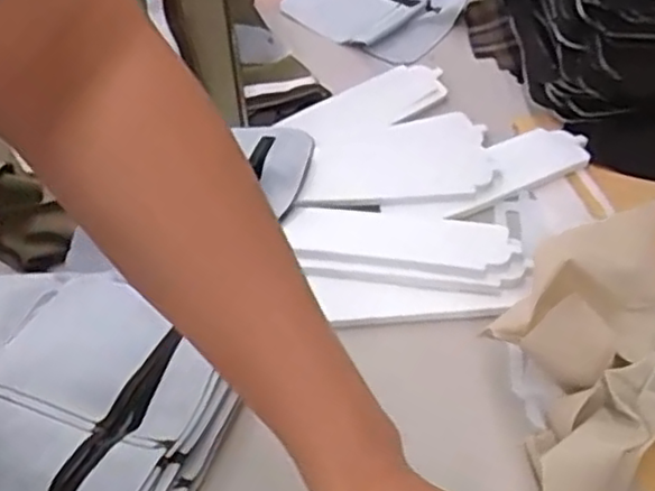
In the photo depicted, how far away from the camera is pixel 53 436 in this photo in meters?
0.45

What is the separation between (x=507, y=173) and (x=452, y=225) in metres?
0.08

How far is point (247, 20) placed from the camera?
0.71m

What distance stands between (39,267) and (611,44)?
18.44 inches

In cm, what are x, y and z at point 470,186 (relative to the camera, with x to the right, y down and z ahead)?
(11.2, -4.6, 57.5)

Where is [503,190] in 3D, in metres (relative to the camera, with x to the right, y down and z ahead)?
(0.140, -0.044, 0.584)

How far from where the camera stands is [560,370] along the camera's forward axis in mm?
435

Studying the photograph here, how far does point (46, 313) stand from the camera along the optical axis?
0.52 metres

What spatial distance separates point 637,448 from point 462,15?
19.18 inches

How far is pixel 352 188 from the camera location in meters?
0.58

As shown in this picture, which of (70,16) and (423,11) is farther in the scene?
(423,11)

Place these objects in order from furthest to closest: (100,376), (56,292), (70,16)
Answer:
(56,292) → (100,376) → (70,16)

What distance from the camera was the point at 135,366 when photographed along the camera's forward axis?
0.48m

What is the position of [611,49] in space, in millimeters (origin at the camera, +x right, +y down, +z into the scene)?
(227, -157, 582)

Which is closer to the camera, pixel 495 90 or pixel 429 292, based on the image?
pixel 429 292

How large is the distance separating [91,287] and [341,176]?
0.661 ft

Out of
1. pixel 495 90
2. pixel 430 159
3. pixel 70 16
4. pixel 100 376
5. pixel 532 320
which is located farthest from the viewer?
pixel 495 90

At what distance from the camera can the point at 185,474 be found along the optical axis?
439mm

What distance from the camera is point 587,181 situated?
0.59 m

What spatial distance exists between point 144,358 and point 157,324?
0.04 metres

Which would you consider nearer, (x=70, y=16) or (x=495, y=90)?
(x=70, y=16)

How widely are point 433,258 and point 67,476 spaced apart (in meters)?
0.27

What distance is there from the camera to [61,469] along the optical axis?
1.435ft
